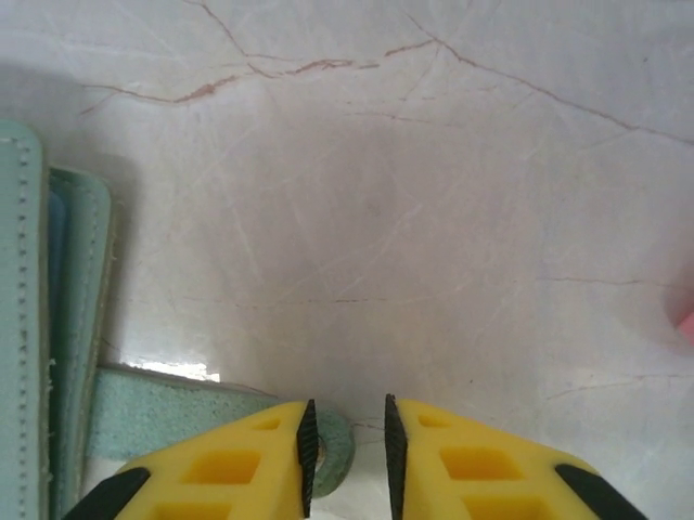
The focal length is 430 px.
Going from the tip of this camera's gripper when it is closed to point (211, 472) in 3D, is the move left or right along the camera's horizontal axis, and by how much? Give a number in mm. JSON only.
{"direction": "left", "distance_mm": 23}

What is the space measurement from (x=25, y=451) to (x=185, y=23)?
0.089m

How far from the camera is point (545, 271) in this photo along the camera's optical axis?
9.3cm

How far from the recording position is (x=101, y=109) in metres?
0.082

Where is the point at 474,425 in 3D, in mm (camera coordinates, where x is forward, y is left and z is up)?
(76, -24, -29)

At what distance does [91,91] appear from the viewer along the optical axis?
8.2cm

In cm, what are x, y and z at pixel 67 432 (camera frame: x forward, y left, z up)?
(8.8, 5.7, -3.6)

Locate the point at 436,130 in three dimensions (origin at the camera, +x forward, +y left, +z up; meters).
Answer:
(0.086, -0.019, 0.027)

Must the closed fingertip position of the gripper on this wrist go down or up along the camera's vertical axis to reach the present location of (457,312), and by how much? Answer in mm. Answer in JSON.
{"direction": "up", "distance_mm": 24}

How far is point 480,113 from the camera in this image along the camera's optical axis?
0.086 meters

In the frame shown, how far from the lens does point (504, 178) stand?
0.088 m

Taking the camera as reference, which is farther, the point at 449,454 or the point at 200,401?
the point at 200,401

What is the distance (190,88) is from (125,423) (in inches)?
2.85

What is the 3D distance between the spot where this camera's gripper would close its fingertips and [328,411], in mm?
6

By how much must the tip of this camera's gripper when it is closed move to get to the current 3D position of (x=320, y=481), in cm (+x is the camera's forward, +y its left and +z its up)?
(0.6, 0.6, -1.6)

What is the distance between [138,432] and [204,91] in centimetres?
7.4

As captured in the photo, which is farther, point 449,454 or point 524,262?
point 524,262

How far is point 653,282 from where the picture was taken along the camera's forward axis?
9.4 cm

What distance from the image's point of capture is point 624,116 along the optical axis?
0.087 meters

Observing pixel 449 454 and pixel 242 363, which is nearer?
pixel 449 454

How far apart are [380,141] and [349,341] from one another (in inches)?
1.70

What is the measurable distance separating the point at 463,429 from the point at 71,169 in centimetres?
8.8

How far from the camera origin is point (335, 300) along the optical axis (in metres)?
0.092

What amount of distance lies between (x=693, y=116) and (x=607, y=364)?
0.056 m

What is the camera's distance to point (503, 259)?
0.092 m
